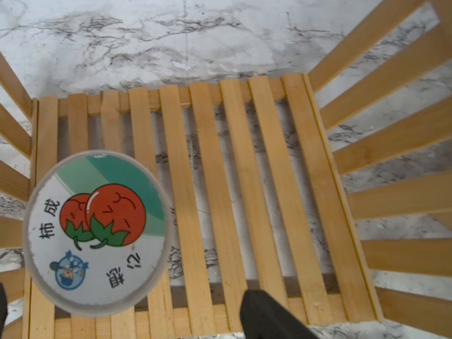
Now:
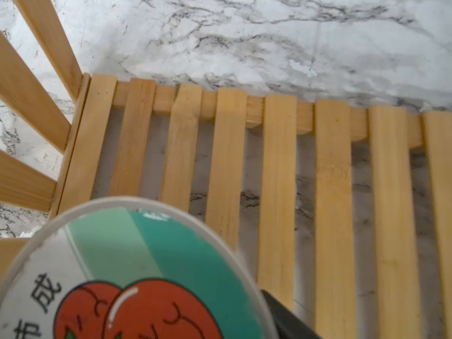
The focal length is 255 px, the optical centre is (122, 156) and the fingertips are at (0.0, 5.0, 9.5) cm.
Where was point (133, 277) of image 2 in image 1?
[95, 187]
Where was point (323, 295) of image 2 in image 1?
[213, 202]
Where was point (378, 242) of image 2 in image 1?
[236, 160]
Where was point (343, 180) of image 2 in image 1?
[212, 129]
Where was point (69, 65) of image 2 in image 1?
[21, 94]
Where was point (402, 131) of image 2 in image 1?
[238, 92]
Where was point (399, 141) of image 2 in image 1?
[238, 98]
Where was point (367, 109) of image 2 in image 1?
[218, 83]
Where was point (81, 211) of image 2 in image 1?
[60, 165]
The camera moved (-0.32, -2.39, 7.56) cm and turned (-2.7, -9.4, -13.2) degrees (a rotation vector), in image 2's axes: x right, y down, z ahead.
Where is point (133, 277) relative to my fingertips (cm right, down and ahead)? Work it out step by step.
Same point in image 1: (95, 187)
Lens distortion: small
Corrected for the turn = (95, 187) rotated by (2.7, 9.4, 13.2) degrees = (132, 173)
Shift in y = 173 − 277 = -104 px
Pixels from centre = 173 − 156 = 17 px
Depth = (focal length × move down − pixels from centre × move ahead) / shift = (255 × (-2.39) − 17 × 7.56) / (-104) = (-609.45 − 128.52) / (-104) = -737.97 / (-104) = 7.1 cm
Right of the camera ≈ 0.3 cm
Down from the camera ≈ 3.1 cm
Offset = (right, down, depth) − fingertips = (0.3, 3.1, 7.1) − (0.0, 5.0, 9.5) = (0.3, -1.9, -2.4) cm
If I closed now, would that point be between the fingertips? no
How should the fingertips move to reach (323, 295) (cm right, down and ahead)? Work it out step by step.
Same point in image 1: (213, 202)
Lens distortion: small
Corrected for the turn = (213, 202) rotated by (2.7, 9.4, 13.2) degrees = (249, 218)
Shift in y = 218 − 295 = -77 px
Pixels from centre = 218 − 156 = 62 px
Depth = (focal length × move down − pixels from centre × move ahead) / shift = (255 × (-2.39) − 62 × 7.56) / (-77) = (-609.45 − 468.72) / (-77) = -1078.17 / (-77) = 14.0 cm
Right of the camera ≈ 11.0 cm
Down from the camera ≈ 7.2 cm
Offset = (right, down, depth) − fingertips = (11.0, 7.2, 14.0) − (0.0, 5.0, 9.5) = (11.0, 2.2, 4.5) cm
If I closed now, would that point be between the fingertips? no
